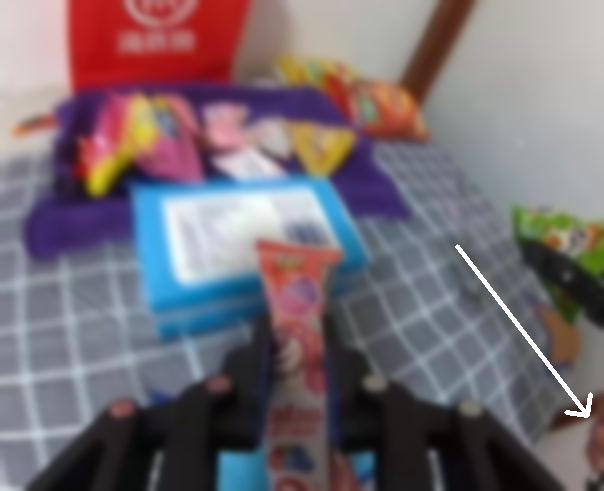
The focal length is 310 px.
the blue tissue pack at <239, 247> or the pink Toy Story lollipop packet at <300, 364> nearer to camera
The pink Toy Story lollipop packet
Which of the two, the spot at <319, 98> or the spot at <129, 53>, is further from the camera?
The spot at <319, 98>
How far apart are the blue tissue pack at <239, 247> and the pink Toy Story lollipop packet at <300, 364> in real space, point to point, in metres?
About 0.109 metres
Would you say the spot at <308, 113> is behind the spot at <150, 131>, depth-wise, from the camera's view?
Yes
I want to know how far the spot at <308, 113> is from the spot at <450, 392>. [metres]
About 0.372 metres
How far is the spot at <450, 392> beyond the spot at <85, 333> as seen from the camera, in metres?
About 0.058 metres
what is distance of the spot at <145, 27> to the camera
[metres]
About 0.263 metres
